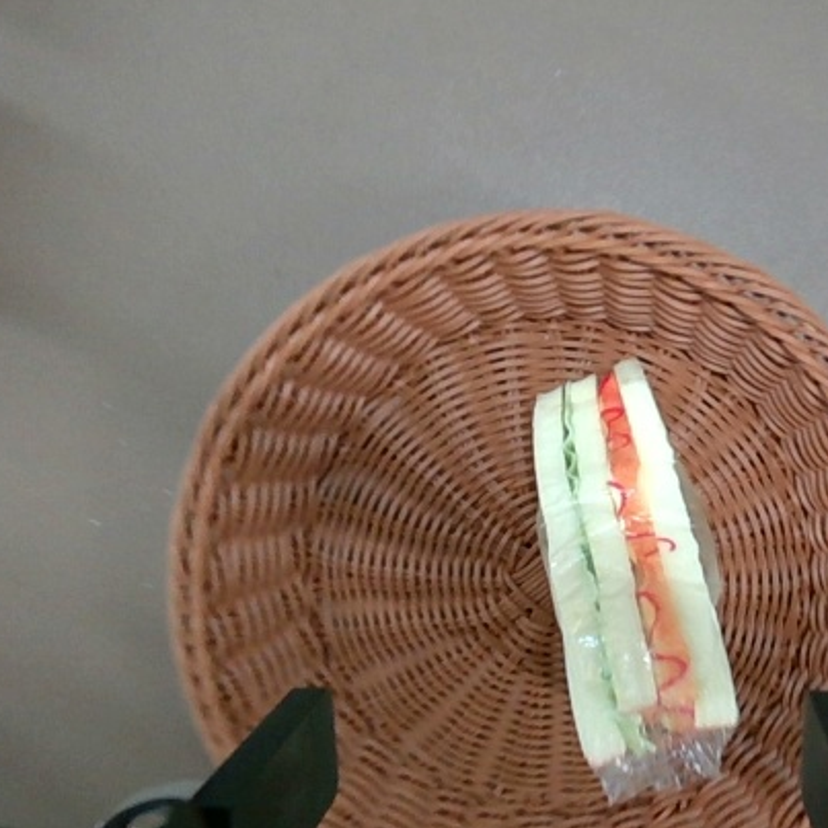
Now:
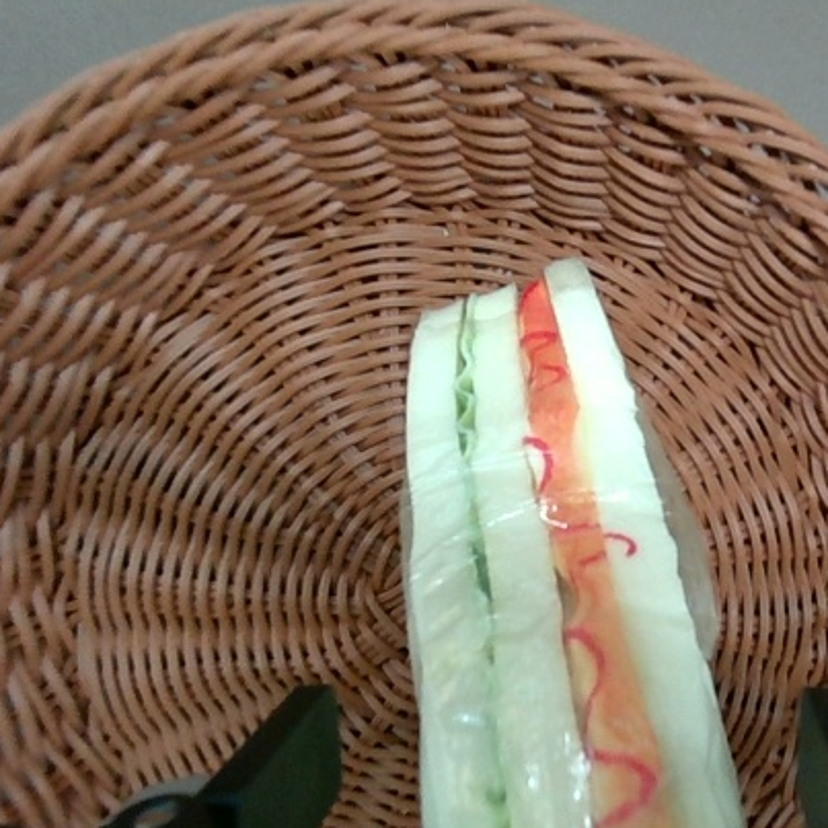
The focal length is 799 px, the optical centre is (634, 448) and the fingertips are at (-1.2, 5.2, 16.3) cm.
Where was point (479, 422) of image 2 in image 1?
[580, 471]
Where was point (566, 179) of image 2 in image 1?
[625, 305]
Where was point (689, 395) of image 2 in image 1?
[710, 438]
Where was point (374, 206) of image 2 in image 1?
[501, 322]
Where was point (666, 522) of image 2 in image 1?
[692, 531]
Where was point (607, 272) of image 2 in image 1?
[653, 359]
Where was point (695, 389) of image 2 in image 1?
[714, 434]
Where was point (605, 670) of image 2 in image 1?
[659, 612]
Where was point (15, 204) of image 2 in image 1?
[302, 349]
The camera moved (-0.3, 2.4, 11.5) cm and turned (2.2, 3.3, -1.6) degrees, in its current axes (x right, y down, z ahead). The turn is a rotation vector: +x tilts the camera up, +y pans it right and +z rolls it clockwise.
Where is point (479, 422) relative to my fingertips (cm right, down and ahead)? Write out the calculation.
Match in image 1: (580, 471)
Lens distortion: small
Without the rotation = (580, 471) rotated by (-2.2, -3.3, 1.6) degrees = (532, 500)
Disparity in y = 500 - 422 = 78 px
Pixels from centre = 500 - 448 = 52 px
Depth = (focal length * move down - pixels from centre * move ahead) / disparity = (799 * 2.4 - 52 * 11.5) / 78 = (1917.6 - 598) / 78 = 1319.6 / 78 = 16.9 cm
Right of the camera = (x - centre x) * depth / focal length = (479 - 634) * 16.9 / 799 = -3.3 cm
Down from the camera = (y - centre y) * depth / focal length = (422 - 448) * 16.9 / 799 = -0.5 cm
From the fingertips = (right, down, depth) - fingertips = (-3.3, -0.5, 16.9) - (-1.2, 5.2, 16.3) = (-2.1, -5.7, 0.6) cm
Between the fingers? no
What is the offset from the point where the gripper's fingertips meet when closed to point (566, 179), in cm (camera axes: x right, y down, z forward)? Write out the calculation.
Match in image 1: (625, 305)
Lens distortion: small
Without the rotation = (625, 305) rotated by (-2.2, -3.3, 1.6) degrees = (583, 335)
Disparity in y = 335 - 179 = 156 px
Pixels from centre = 335 - 448 = -113 px
Depth = (focal length * move down - pixels from centre * move ahead) / disparity = (799 * 2.4 - (-113) * 11.5) / 156 = (1917.6 - (-1299.5)) / 156 = 3217.1 / 156 = 20.6 cm
Right of the camera = (x - centre x) * depth / focal length = (566 - 634) * 20.6 / 799 = -1.8 cm
Down from the camera = (y - centre y) * depth / focal length = (179 - 448) * 20.6 / 799 = -6.9 cm
From the fingertips = (right, down, depth) - fingertips = (-1.8, -6.9, 20.6) - (-1.2, 5.2, 16.3) = (-0.6, -12.1, 4.3) cm
Between the fingers? no
